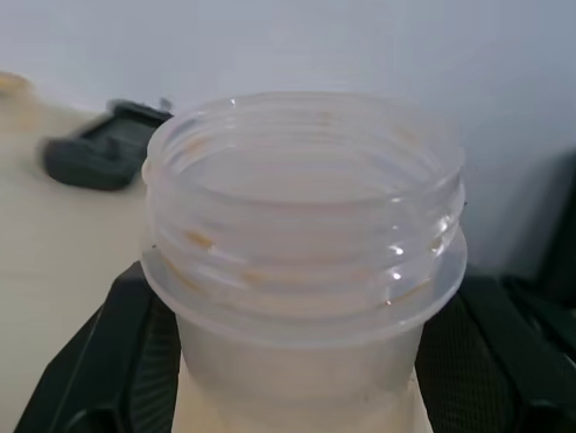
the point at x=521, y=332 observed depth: 6.5 centimetres
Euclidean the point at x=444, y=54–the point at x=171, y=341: 86.1 centimetres
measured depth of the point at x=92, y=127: 54.6 centimetres
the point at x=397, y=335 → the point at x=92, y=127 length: 55.4 centimetres
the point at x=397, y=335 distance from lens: 6.7 centimetres
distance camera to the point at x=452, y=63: 83.1 centimetres
